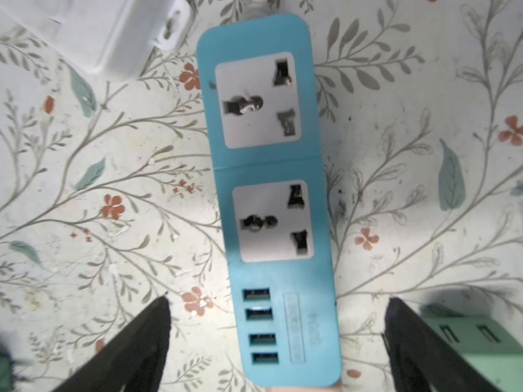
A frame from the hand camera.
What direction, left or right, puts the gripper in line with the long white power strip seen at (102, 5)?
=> Left, that's it.
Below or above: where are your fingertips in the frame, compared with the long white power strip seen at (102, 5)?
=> The fingertips appear below the long white power strip seen at (102, 5) in the frame.
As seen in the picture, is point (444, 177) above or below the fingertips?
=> Point (444, 177) appears above the fingertips in the picture.
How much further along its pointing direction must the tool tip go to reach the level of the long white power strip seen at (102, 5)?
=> 66 millimeters from the fingertips.
